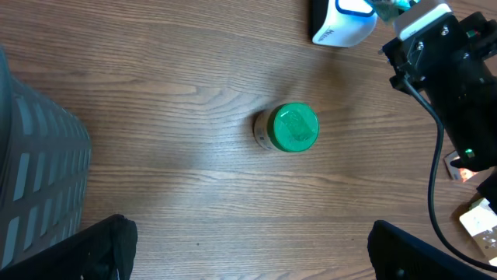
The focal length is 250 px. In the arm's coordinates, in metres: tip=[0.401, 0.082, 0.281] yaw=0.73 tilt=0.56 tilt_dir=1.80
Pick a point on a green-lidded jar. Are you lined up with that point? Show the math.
Green-lidded jar: at (287, 124)
Spot straight below the gripper: (192, 168)
Error right in the image ≈ 0.111 m
Error up in the image ≈ 0.061 m
Image right, in the arm's axes = (cos(yaw), sin(yaw)) = (cos(0.73), sin(0.73)) = (0.745, 0.667)
Image up, in the arm's axes = (-sin(yaw), cos(yaw)) = (-0.667, 0.745)
Move = error right × image right + error up × image up = 0.111 × (0.745, 0.667) + 0.061 × (-0.667, 0.745) = (0.042, 0.119) m
New position = tip + move = (0.401, 0.082) + (0.042, 0.119) = (0.443, 0.201) m
Length of the move = √(0.042² + 0.119²) = 0.126 m
Lined up (within 0.02 m)? 0.126 ≥ 0.02, so no
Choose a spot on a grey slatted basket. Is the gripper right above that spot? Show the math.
Grey slatted basket: at (45, 144)
Spot straight below the gripper: (192, 168)
Error right in the image ≈ -0.114 m
Error up in the image ≈ 0.032 m
Image right, in the arm's axes = (cos(yaw), sin(yaw)) = (cos(0.73), sin(0.73)) = (0.745, 0.667)
Image up, in the arm's axes = (-sin(yaw), cos(yaw)) = (-0.667, 0.745)
Move = error right × image right + error up × image up = -0.114 × (0.745, 0.667) + 0.032 × (-0.667, 0.745) = (-0.106, -0.052) m
New position = tip + move = (0.401, 0.082) + (-0.106, -0.052) = (0.295, 0.030) m
Length of the move = √((-0.106)² + (-0.052)²) = 0.118 m
Lined up (within 0.02 m)? 0.118 ≥ 0.02, so no
